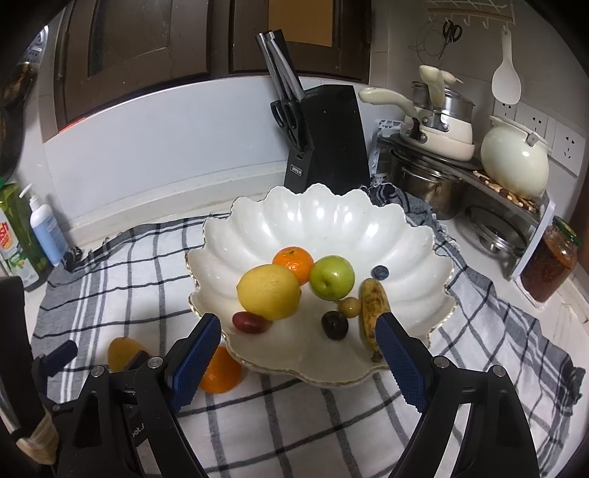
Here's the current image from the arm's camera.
Relative to where the black knife block at (334, 160) is, is the green apple farther from the lens or closer to it? closer
The banana doesn't move, so does the black knife block at (334, 160) have to travel farther from the camera or closer to the camera to get to it? closer
If someone slid the black knife block at (334, 160) over to the banana, would it travel up or down in the frame? down
From what you can see, is the green apple too wide to fit between fingers opened to 3 centimetres? Yes.
Which way in the image, up or down, should the robot move the green apple to put it at the black knife block at (334, 160)? up
